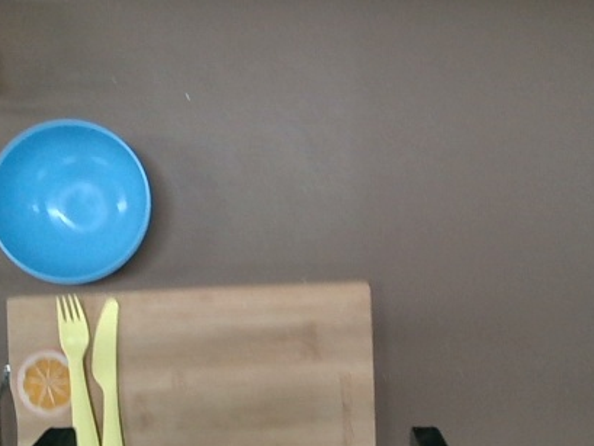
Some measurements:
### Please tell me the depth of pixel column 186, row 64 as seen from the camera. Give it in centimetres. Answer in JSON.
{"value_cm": 52.5}

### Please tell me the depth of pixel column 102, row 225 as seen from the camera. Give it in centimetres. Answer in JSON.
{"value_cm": 50.4}

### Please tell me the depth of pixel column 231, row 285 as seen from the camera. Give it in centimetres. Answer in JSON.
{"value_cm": 52.4}

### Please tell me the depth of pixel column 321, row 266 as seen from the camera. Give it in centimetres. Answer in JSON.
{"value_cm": 53.2}

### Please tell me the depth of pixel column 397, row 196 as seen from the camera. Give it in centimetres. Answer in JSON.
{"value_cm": 54.0}

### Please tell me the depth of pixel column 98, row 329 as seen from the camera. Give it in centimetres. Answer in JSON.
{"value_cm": 49.7}

